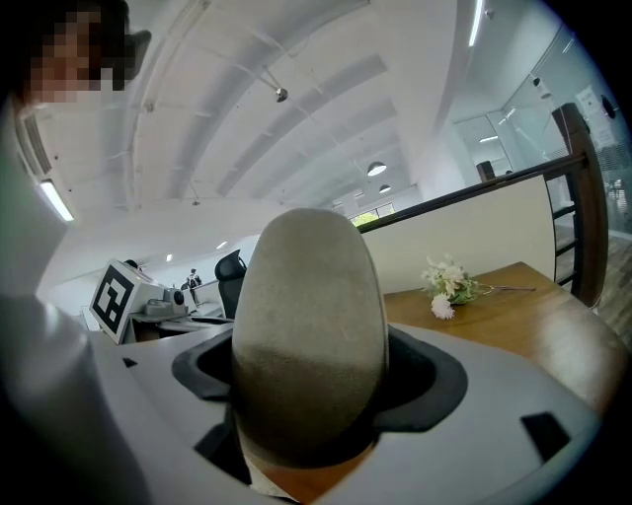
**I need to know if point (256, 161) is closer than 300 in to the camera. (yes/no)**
yes

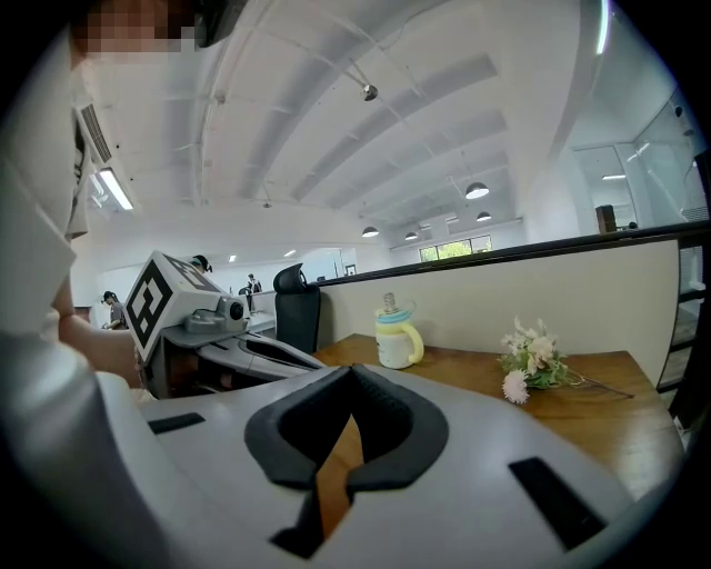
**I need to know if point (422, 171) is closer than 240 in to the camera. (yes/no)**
yes

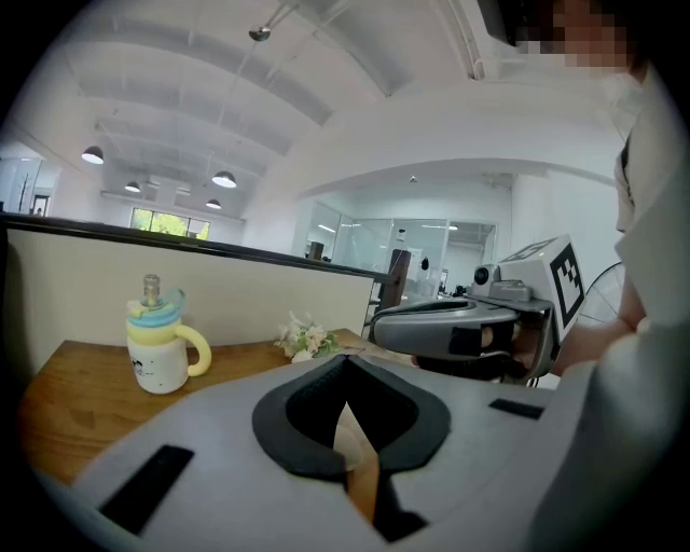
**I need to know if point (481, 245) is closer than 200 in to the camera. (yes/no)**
yes

